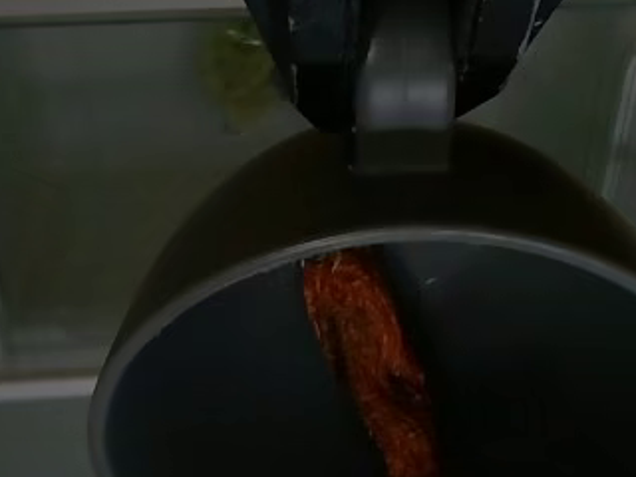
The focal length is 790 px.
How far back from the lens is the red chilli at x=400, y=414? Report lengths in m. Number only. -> 0.137
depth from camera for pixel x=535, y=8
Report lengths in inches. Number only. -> 3.0
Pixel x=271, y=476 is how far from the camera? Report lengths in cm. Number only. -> 15.9
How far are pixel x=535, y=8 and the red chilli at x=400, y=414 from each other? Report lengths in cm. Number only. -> 8.0
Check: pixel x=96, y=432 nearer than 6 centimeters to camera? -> Nope.
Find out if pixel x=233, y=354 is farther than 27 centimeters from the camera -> Nope.
